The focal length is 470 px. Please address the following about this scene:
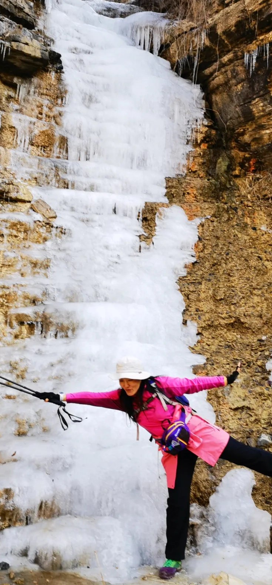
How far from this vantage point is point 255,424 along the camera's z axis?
448 cm

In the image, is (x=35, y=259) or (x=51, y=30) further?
(x=51, y=30)

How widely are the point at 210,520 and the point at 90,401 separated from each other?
4.53ft

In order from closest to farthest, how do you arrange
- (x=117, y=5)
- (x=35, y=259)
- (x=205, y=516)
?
(x=205, y=516) → (x=35, y=259) → (x=117, y=5)

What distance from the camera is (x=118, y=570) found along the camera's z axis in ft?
10.0

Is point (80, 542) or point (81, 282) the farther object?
point (81, 282)

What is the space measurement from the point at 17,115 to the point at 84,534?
5117 mm

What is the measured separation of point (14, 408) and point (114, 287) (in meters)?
1.95

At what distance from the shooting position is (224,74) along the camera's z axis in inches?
257

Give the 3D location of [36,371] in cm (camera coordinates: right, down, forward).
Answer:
(-100, 79, 477)

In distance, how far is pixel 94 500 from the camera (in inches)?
141

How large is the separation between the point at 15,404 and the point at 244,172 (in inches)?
175

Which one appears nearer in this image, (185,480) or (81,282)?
(185,480)

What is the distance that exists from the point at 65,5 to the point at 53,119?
9.52 feet

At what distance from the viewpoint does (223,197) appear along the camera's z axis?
669 centimetres

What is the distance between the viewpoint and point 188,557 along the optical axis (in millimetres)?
3290

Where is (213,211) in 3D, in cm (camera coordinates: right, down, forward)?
(111, -116, 664)

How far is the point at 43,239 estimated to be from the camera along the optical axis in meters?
5.74

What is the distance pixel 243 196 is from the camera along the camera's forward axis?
6546 mm

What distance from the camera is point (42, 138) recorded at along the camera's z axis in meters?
6.26

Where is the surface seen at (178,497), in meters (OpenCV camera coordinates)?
(0.28, 1.33, 3.13)

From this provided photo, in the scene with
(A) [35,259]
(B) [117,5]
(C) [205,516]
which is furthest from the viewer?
(B) [117,5]

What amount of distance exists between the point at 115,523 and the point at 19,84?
18.2 feet
